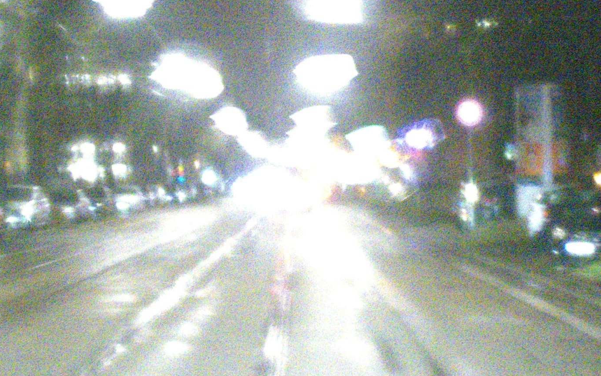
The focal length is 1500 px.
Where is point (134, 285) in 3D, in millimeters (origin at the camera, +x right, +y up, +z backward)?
(-2321, -1351, -20921)

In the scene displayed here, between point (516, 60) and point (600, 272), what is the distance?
15947 millimetres

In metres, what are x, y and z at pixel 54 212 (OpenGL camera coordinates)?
(-8.33, -0.82, -50.65)

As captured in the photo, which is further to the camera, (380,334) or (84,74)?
(84,74)

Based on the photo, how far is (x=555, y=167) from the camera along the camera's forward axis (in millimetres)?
39139

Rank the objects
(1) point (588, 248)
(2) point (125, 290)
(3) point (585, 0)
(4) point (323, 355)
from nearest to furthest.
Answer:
(4) point (323, 355), (2) point (125, 290), (1) point (588, 248), (3) point (585, 0)

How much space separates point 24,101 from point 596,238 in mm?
27290

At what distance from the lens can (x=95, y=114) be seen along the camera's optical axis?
67.5 metres

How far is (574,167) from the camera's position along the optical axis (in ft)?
129

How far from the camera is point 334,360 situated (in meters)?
12.9

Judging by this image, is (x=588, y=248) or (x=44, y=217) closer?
(x=588, y=248)

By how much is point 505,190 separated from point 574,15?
4513 millimetres

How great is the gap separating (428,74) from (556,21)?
334cm

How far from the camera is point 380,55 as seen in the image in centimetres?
3683

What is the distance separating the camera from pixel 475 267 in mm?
36657

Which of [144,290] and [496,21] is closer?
[144,290]

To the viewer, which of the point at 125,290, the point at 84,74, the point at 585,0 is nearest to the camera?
the point at 125,290

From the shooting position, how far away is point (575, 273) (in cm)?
2458

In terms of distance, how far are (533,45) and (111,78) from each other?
25436 millimetres

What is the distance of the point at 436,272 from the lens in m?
36.9

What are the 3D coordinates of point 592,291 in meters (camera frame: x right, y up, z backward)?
(3.96, -1.39, -20.34)

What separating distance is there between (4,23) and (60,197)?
6719 mm

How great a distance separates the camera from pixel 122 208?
231 feet
